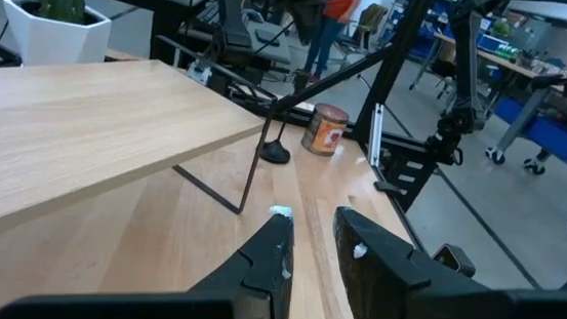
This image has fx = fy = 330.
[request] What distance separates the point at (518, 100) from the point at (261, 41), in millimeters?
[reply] 3900 mm.
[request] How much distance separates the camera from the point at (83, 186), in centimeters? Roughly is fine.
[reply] 22 cm.
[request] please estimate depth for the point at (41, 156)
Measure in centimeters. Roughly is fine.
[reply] 23 cm.
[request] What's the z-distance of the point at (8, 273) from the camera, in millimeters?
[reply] 298 mm.
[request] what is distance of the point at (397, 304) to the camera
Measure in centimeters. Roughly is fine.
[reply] 6 cm.
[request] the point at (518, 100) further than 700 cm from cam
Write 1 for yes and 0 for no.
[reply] 0
